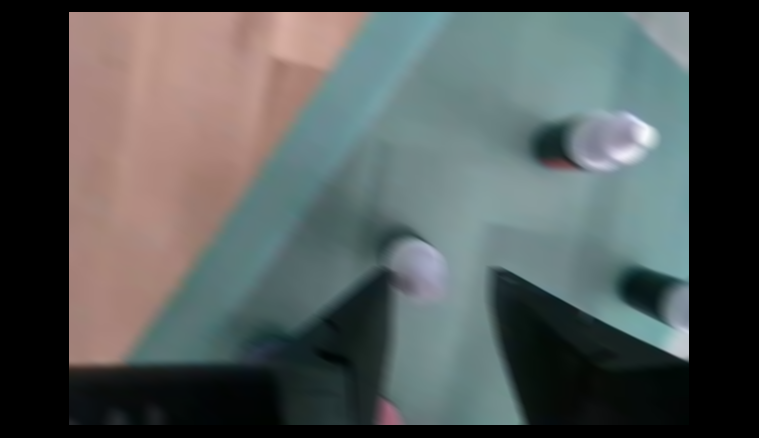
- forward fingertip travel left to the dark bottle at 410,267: 0.012 metres
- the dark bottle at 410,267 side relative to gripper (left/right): left
